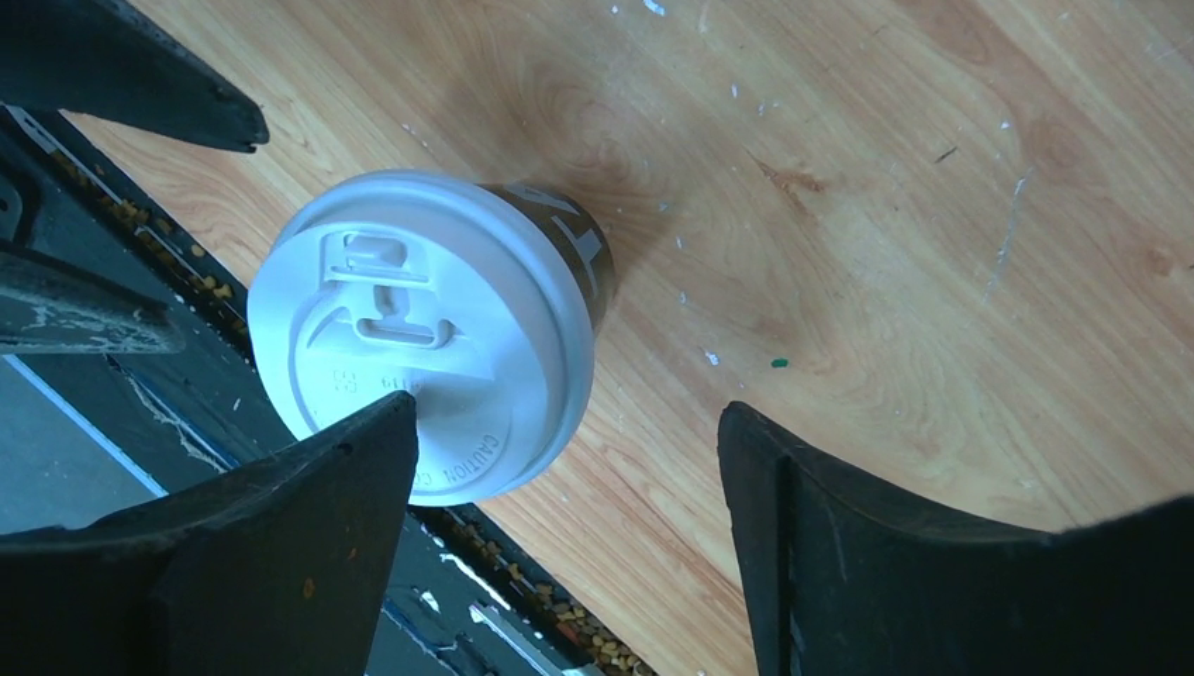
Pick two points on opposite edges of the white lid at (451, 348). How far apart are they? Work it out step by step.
Actual size ≈ 8.0 cm
Edges: (275, 246), (578, 422)
Apparent size = √((578 - 275)² + (422 - 246)²) = 350 px
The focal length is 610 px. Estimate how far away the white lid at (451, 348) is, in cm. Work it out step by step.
Depth = focal length × actual size / apparent size = 610 × 8.0 / 350 = 13.9 cm
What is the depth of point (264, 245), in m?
0.275
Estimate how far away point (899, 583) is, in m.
0.060
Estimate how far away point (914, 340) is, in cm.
21.2
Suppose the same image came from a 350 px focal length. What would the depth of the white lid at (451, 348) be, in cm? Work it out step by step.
Depth = focal length × actual size / apparent size = 350 × 8.0 / 350 = 8.0 cm
